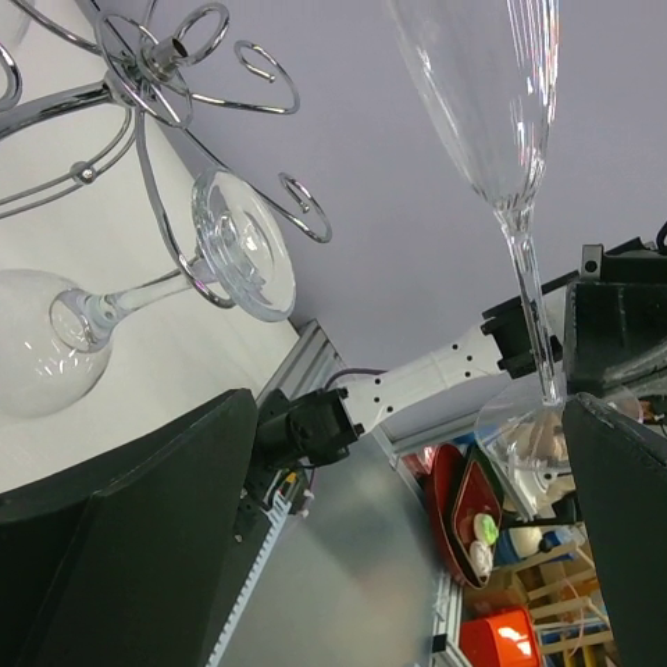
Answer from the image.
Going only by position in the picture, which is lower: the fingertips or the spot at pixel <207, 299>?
the fingertips
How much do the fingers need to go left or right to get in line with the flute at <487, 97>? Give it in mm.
20 millimeters to the right
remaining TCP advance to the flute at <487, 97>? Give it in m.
approximately 0.057 meters
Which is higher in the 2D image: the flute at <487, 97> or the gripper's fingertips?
the flute at <487, 97>
